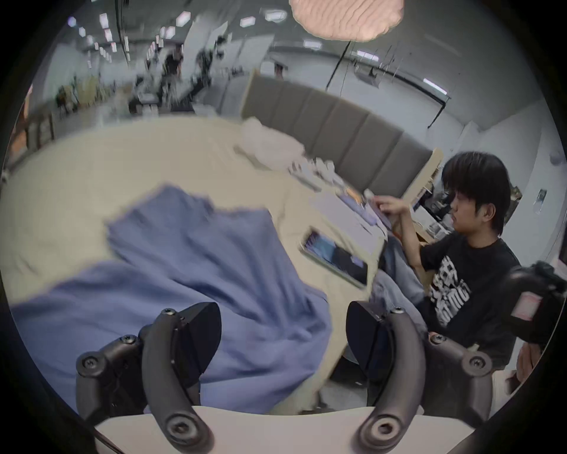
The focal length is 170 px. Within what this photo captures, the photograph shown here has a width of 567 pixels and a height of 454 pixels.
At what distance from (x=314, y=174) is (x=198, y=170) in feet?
1.38

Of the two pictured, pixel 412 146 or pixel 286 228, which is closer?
pixel 286 228

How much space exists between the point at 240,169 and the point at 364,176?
1.730 ft

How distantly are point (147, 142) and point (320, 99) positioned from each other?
754mm

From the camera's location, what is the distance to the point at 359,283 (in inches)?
11.19

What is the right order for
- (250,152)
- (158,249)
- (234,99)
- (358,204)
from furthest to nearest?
(234,99), (358,204), (250,152), (158,249)

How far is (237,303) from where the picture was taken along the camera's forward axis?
0.17 metres

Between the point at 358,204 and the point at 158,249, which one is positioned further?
the point at 358,204

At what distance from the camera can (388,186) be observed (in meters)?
0.61

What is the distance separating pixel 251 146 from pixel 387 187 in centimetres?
56.2

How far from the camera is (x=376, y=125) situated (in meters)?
0.54

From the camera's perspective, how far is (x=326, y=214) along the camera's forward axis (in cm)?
43.3

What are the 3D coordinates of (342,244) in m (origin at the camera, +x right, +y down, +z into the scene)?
(0.130, 0.038, 0.359)

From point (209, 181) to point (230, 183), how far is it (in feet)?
0.16

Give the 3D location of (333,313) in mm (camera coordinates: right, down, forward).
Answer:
(76, 131, 226)

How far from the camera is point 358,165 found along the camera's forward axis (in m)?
0.66

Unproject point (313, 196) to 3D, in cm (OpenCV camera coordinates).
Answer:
(8.6, -9.3, 48.5)

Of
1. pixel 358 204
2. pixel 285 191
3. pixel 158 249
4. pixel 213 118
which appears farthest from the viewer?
pixel 213 118

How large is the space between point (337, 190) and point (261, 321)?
54.5cm

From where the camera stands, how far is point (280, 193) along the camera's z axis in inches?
16.59

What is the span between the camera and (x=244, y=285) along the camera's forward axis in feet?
0.60

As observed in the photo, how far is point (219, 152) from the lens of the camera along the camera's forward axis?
0.47 metres

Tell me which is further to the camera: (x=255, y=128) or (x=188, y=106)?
(x=188, y=106)
